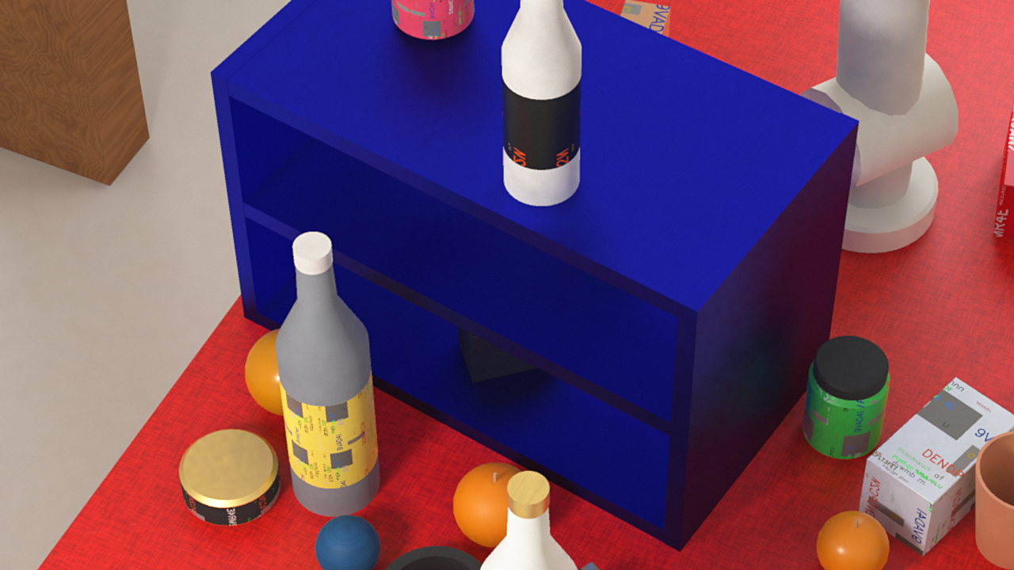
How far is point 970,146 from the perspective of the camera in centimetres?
236.6

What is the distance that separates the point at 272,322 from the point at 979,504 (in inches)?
25.85

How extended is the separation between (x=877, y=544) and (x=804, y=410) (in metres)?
0.166

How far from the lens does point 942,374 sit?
2.171 metres

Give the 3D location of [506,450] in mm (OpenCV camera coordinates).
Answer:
(0, 145, 2104)

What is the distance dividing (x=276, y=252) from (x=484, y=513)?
34.5cm

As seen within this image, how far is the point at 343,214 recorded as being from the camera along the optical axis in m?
2.087

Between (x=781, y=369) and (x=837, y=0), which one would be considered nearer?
(x=781, y=369)

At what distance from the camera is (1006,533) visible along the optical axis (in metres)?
1.982

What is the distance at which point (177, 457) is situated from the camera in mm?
2115

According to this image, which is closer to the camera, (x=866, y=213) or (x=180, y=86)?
(x=866, y=213)

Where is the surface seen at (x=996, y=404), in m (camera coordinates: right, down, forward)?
(0.416, 0.101, 2.050)

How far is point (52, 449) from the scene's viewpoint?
2.959 m

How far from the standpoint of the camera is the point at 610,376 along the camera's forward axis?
77.22 inches

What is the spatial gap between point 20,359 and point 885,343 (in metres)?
1.292

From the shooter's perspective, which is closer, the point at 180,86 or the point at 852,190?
the point at 852,190

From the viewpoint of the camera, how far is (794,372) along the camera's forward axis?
2104mm
